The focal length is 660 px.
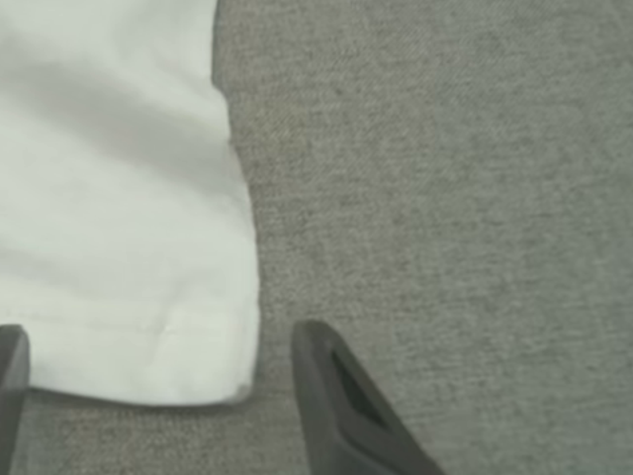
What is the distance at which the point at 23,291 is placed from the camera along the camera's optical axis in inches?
4.35

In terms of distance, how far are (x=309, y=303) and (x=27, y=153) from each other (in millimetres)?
62

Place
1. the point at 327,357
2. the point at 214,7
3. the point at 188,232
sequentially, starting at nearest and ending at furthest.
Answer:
the point at 327,357
the point at 188,232
the point at 214,7

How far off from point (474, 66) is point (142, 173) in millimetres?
76

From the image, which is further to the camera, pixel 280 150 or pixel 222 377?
pixel 280 150

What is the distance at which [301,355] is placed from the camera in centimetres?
10.1

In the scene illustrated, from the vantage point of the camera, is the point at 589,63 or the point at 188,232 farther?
the point at 589,63

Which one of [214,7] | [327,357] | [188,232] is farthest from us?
[214,7]

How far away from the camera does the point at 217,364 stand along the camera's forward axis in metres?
0.110

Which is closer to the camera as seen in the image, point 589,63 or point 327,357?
point 327,357

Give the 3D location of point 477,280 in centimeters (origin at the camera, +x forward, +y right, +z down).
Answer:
(12.8, 2.7, 0.8)

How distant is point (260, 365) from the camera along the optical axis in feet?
0.369

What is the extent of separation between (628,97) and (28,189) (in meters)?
0.123

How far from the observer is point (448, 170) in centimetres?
14.0

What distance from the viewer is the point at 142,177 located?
0.405ft

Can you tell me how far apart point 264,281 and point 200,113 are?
0.033 metres

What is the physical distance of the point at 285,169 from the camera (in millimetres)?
134

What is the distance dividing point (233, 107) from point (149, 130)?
0.93 inches

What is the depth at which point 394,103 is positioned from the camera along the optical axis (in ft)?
0.483

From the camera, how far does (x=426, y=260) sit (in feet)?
0.422

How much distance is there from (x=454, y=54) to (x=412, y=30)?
1.1 cm

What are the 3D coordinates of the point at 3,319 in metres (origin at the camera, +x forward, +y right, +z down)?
(0.108, -0.054, 0.014)

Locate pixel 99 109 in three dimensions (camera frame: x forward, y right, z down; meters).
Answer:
(0.124, -0.041, -0.025)
